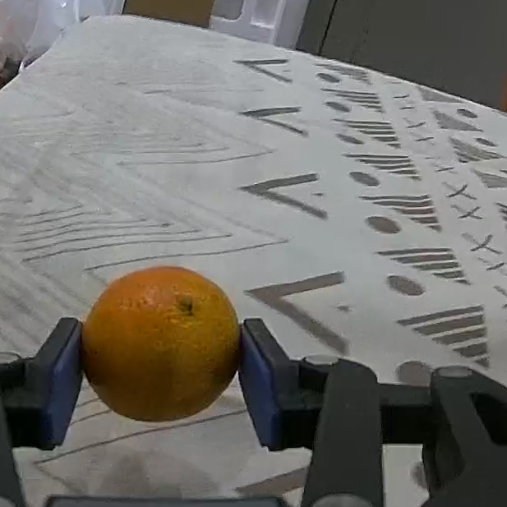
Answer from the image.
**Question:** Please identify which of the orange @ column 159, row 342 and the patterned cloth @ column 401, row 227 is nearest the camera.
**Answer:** The orange.

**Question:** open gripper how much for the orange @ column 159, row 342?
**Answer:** Roughly 3.6 centimeters.

